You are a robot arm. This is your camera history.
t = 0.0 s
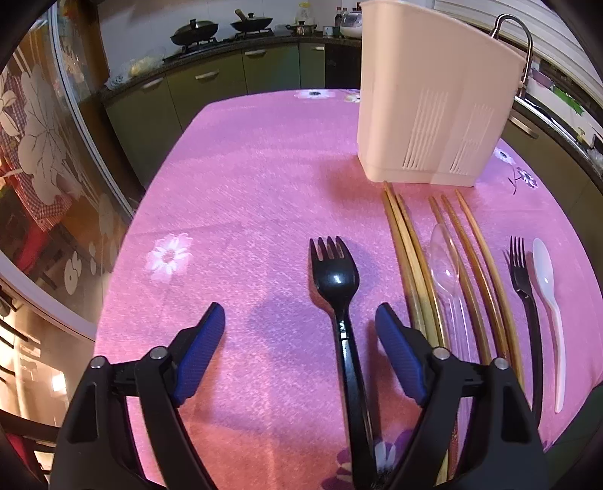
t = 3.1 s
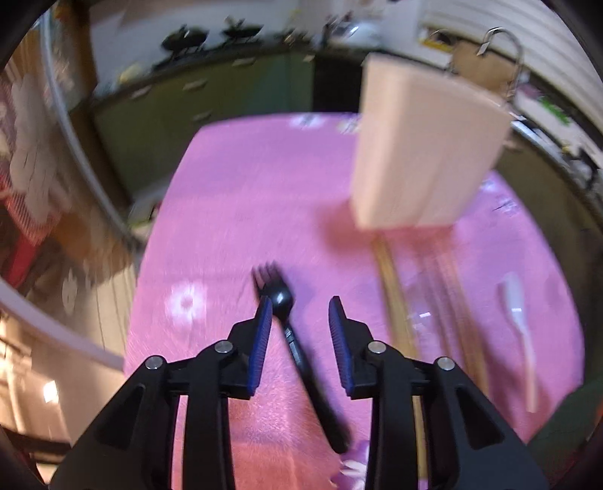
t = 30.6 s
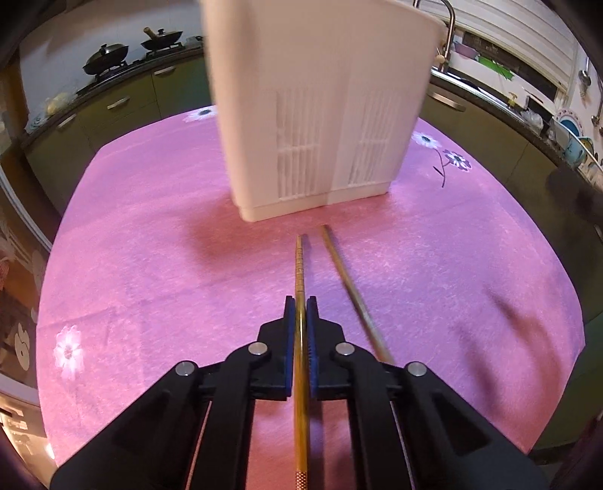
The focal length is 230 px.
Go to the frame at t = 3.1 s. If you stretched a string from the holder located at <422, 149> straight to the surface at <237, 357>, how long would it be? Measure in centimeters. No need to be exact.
18 centimetres

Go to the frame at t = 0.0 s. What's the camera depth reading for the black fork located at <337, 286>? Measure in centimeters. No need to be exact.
13 centimetres

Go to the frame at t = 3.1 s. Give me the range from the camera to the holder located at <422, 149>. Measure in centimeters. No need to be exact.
15 centimetres

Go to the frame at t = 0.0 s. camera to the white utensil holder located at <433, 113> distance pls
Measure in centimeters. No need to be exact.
13 centimetres

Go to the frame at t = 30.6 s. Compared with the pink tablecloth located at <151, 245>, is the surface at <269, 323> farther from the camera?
No

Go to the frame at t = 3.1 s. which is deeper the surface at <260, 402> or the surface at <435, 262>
The surface at <435, 262>

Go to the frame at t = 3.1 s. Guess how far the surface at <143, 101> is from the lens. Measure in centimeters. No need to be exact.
89 centimetres

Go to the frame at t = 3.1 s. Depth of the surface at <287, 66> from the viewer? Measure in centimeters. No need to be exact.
123 centimetres

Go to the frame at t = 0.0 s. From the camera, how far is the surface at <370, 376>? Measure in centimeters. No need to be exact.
11 centimetres

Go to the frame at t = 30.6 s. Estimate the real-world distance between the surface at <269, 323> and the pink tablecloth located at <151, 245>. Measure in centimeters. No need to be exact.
12 centimetres

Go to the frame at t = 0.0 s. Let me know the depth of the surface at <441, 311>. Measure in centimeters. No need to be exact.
13 centimetres

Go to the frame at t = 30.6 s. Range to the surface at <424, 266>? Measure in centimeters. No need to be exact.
15 centimetres

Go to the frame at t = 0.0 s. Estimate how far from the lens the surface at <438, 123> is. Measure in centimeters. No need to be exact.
14 centimetres

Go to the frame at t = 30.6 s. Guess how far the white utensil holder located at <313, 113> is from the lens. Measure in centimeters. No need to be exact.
11 centimetres

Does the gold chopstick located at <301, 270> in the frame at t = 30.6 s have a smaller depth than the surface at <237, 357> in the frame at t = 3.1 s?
No

